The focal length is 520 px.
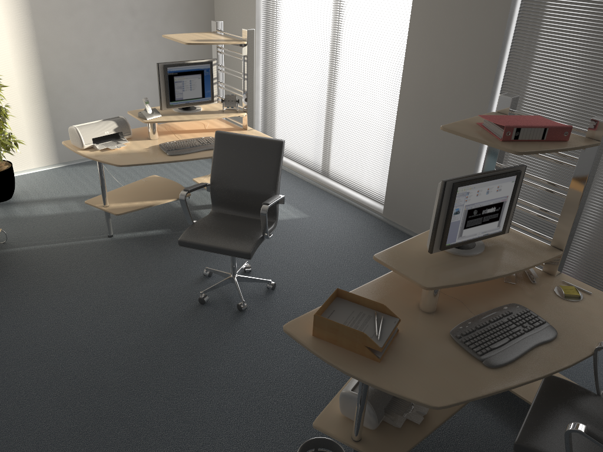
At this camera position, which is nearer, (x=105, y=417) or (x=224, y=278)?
(x=105, y=417)

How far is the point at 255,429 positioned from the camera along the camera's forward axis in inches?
105

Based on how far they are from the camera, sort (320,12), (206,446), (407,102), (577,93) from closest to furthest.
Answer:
(206,446) → (577,93) → (407,102) → (320,12)

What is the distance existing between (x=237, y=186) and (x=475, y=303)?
5.79ft

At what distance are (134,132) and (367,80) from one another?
204 cm

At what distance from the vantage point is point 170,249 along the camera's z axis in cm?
416

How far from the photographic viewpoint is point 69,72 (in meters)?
5.20

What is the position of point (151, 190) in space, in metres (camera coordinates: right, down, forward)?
(-1.28, -0.30, 4.45)

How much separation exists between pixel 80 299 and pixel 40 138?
8.19ft

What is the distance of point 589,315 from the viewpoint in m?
2.45

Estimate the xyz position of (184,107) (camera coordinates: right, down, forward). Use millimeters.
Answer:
(-1001, -1012, 4474)

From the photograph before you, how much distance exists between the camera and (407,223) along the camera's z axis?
4.58 m

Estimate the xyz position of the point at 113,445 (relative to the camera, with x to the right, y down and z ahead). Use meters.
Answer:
(-0.92, 1.07, 2.55)

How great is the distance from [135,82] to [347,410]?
179 inches

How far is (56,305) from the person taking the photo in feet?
11.4

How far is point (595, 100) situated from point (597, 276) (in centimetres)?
116

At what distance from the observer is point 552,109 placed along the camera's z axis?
3418 mm

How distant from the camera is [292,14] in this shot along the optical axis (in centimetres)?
524

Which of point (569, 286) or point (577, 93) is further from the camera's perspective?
point (577, 93)

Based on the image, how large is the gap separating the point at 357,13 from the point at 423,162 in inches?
55.5

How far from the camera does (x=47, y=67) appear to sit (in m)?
5.05

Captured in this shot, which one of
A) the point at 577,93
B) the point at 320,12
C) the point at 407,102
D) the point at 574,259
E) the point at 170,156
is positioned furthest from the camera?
the point at 320,12

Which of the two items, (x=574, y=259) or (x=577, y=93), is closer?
(x=577, y=93)
